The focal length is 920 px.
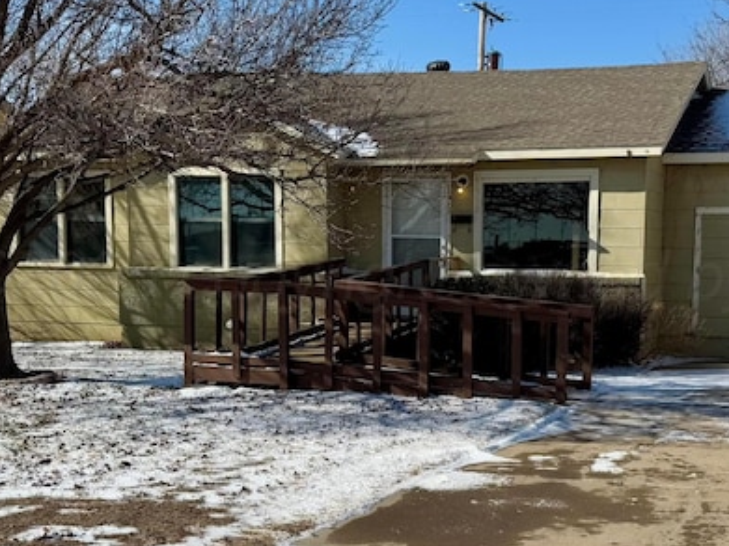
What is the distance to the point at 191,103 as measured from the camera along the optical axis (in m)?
8.35

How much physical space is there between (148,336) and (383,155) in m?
4.55

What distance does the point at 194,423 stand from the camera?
26.9 ft

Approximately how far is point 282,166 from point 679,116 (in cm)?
588

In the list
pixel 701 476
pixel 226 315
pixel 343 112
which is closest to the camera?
pixel 701 476

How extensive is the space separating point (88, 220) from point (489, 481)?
10715 millimetres

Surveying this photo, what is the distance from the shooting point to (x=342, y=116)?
34.2 ft

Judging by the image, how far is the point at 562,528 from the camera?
505 cm

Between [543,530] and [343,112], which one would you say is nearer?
[543,530]

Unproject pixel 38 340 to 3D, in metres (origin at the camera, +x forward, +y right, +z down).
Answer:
(15.57, -5.31, 1.10)

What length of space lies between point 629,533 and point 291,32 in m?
6.12

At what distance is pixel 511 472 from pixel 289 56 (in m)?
4.73

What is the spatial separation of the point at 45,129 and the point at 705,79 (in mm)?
12552

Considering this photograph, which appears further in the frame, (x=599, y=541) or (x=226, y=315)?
(x=226, y=315)

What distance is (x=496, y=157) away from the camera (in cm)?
1288

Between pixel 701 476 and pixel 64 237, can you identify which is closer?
pixel 701 476

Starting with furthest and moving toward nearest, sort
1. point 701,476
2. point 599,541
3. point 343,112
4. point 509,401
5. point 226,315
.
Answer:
point 226,315 → point 343,112 → point 509,401 → point 701,476 → point 599,541

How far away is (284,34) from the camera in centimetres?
914

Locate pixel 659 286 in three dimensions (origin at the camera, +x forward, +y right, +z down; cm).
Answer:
(1371, 447, 20)

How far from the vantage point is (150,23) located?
842cm

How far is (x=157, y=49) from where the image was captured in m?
8.34

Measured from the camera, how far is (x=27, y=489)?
6166 mm

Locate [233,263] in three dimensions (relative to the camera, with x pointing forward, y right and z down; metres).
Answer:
(14.00, -1.94, -0.14)
